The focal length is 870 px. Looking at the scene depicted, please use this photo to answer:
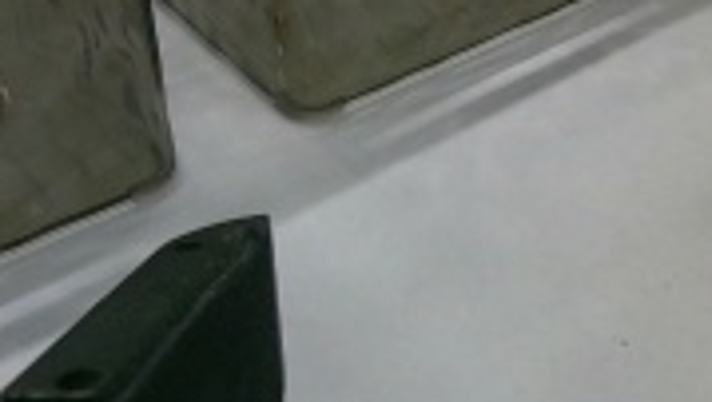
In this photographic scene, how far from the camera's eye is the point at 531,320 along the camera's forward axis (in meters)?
0.185

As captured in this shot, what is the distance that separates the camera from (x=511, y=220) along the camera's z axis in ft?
0.681

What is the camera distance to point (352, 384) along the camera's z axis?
0.175m

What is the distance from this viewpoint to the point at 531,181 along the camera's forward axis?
218 millimetres

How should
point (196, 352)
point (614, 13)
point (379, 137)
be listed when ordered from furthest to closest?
1. point (614, 13)
2. point (379, 137)
3. point (196, 352)

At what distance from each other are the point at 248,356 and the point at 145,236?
0.400ft

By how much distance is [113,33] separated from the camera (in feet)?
0.597

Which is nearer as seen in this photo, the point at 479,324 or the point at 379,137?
the point at 479,324

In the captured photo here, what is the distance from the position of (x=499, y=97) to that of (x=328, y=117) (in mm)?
49

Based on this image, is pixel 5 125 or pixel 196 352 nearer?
pixel 196 352

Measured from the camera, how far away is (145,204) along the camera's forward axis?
0.693ft

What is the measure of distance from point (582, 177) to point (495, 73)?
0.159 feet

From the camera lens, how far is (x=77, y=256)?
0.200 metres

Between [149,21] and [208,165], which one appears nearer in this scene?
[149,21]

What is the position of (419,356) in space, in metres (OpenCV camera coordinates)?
(0.014, 0.032, 0.179)

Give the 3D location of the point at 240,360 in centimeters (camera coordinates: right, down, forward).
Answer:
(-1.1, 1.5, 8.6)

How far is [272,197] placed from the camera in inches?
8.42

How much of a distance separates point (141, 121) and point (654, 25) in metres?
0.165

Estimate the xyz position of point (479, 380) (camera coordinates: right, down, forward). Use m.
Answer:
(0.025, 0.036, 0.175)

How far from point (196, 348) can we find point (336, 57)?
154 millimetres

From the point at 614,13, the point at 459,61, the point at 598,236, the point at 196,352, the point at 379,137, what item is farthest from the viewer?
the point at 614,13

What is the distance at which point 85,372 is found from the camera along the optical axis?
0.070 m

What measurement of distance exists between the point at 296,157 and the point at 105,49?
0.057 meters
